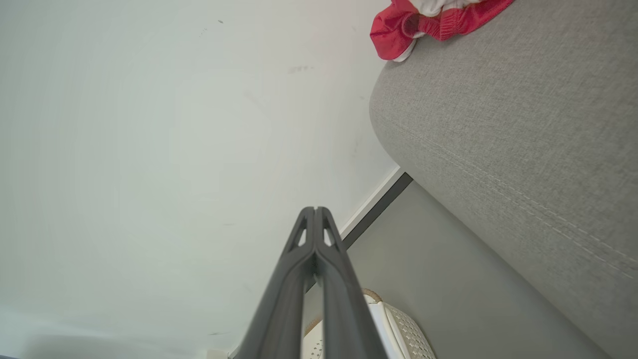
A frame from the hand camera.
Find the depth of the surface at (157,147).
53.4cm

Find the depth of the surface at (457,183).
23.6cm

Find the depth of the surface at (474,278).
46.7cm

Find the depth of the surface at (285,113).
54.7cm

Find the depth of the surface at (255,281).
79.3cm

Find the depth of the surface at (441,224).
58.0cm

